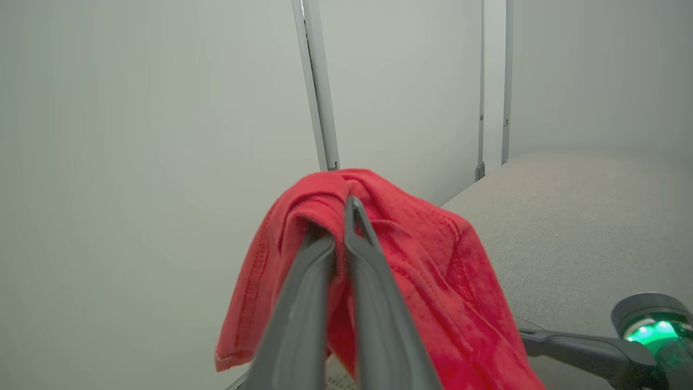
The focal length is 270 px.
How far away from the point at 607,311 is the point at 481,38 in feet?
4.46

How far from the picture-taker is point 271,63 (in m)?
0.59

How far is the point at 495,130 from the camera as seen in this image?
146.8 cm

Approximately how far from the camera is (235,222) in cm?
57.9

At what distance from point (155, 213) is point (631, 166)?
1.23 meters

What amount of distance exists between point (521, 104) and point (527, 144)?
0.21m

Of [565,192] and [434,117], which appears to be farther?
[434,117]

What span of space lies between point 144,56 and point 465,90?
1.26 m

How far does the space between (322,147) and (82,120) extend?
47.7 cm

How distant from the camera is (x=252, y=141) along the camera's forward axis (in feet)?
1.91

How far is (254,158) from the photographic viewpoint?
1.940 feet

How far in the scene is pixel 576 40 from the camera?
3.444ft

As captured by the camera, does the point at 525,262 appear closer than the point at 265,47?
Yes

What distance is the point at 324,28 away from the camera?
67.7cm

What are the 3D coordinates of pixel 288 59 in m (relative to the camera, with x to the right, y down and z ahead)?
(-0.131, -0.296, 0.618)

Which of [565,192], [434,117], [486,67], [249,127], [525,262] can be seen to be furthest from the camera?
[486,67]

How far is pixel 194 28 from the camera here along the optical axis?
1.559 feet

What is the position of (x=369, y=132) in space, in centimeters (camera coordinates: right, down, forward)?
(7.9, -16.9, 84.6)

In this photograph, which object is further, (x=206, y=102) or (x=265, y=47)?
(x=265, y=47)

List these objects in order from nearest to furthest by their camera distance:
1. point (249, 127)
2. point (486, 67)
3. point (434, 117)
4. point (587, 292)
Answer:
point (587, 292), point (249, 127), point (434, 117), point (486, 67)

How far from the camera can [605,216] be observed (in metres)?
0.53

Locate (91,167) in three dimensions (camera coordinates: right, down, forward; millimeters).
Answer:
(-396, -30, 402)

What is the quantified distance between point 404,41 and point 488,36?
71.9 cm
